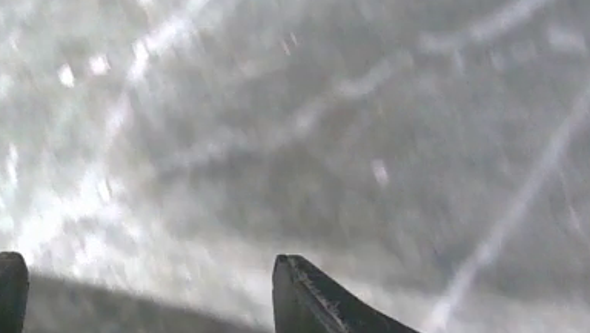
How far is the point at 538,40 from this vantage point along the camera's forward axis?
0.584 ft

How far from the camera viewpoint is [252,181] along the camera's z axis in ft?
0.619

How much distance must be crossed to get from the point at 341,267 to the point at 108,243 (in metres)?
0.069

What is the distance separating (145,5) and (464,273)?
114mm

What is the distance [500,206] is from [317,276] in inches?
2.97

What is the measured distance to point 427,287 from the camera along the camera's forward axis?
7.46 inches

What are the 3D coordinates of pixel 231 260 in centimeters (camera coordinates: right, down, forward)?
(-1.9, 2.7, 19.2)

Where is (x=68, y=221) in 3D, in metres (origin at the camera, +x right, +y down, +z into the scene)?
(-0.069, 0.017, 0.195)

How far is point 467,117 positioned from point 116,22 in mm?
98

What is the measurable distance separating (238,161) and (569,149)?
0.084 metres

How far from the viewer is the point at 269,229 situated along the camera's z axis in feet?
0.625

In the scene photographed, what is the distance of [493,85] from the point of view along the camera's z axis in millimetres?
180

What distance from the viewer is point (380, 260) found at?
0.621 feet

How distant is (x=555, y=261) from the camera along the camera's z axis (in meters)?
0.186

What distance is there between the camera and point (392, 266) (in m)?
0.189

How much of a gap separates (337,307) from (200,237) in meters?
0.090

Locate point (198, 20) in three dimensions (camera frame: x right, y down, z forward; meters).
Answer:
(-0.027, -0.040, 0.183)

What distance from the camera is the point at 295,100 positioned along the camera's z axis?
0.605 feet
